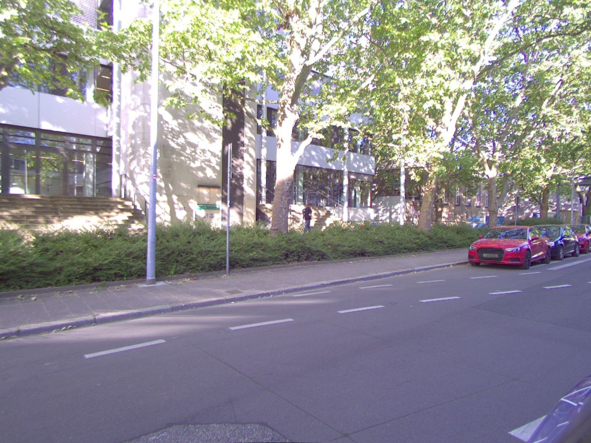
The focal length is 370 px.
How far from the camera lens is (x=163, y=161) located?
16.3 metres

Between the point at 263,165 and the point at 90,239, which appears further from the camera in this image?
the point at 263,165

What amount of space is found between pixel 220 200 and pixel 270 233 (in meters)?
7.77

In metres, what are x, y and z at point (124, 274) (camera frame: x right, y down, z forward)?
(-3.73, 1.11, 7.81)

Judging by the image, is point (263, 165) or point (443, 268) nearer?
point (443, 268)

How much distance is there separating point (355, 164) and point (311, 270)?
79.0 feet

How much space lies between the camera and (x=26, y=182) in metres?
16.9

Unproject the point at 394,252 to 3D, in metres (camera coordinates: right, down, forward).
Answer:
(3.85, 1.17, 14.60)

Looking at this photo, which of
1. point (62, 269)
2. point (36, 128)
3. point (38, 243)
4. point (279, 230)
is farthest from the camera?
point (36, 128)

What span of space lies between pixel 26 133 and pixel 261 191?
1407cm

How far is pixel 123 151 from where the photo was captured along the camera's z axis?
55.1 ft

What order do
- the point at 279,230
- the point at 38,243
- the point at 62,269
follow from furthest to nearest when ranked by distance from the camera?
the point at 279,230
the point at 38,243
the point at 62,269

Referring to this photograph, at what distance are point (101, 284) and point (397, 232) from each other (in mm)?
12188

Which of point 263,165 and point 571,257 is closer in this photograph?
point 571,257

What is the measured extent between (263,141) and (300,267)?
1226cm

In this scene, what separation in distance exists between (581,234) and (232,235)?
18461mm

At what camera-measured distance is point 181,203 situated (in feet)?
55.6

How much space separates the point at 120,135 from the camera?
17.1 metres

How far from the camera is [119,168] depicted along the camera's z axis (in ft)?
52.4

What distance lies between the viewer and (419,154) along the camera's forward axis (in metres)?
15.0

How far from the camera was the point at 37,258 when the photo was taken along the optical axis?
6.92 metres

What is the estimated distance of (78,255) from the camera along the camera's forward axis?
7290 millimetres

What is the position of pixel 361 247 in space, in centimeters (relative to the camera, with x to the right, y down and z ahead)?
(233, 90, 1310)
